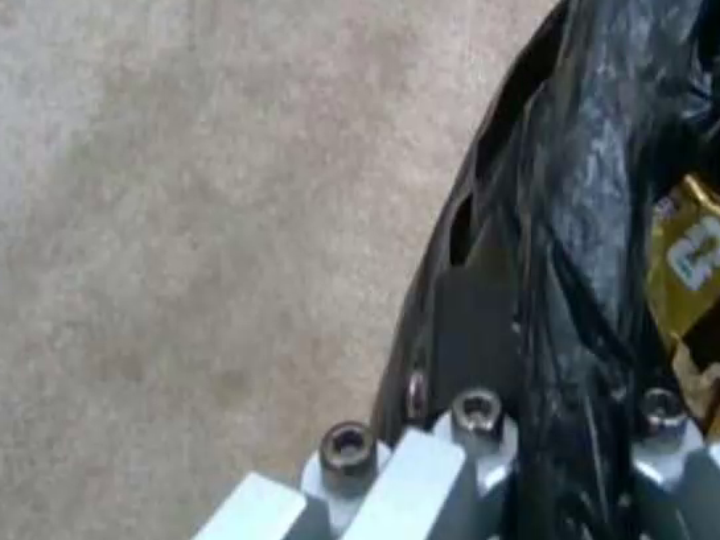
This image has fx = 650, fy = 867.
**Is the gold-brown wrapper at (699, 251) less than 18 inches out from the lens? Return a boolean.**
true

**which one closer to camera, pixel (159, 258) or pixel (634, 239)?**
Pixel (634, 239) is in front.

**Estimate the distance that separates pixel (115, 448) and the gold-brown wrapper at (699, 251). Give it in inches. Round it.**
Around 13 inches.

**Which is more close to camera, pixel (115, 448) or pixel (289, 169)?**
Going with pixel (115, 448).

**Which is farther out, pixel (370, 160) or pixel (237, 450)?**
Pixel (370, 160) is farther.

